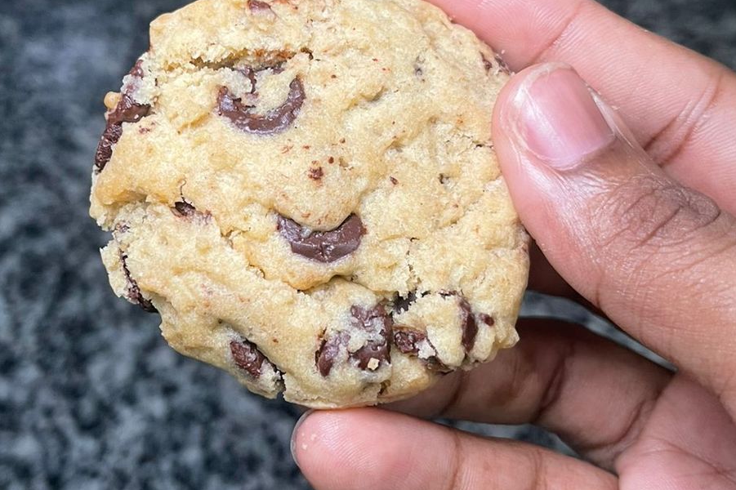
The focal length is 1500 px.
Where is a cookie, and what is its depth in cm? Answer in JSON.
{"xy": [314, 192], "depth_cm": 21.6}
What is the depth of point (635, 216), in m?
0.217
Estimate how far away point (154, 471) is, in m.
0.304
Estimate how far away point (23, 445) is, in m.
0.306
